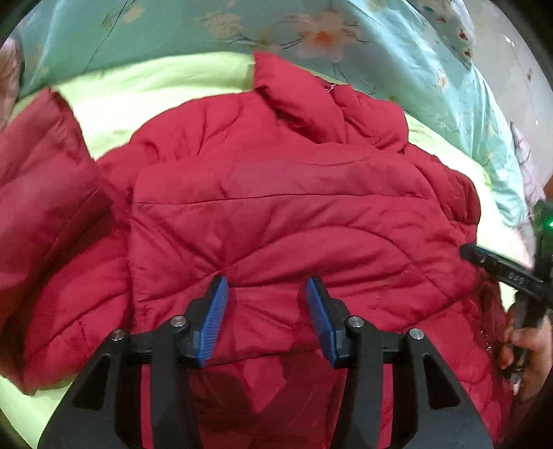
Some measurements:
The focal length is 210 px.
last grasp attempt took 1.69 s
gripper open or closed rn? It's open, with a clear gap between the two fingers.
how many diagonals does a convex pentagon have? A convex pentagon has five diagonals.
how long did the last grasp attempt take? 1.69 s
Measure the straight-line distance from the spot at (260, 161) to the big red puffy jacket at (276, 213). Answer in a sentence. That's roughly 1.4 in.
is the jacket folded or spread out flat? It's at least partly folded, with its middle section doubled over.
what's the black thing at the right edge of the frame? a black gripper or tool held by a hand
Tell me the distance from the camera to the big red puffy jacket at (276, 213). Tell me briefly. Looks like 4.7 in.
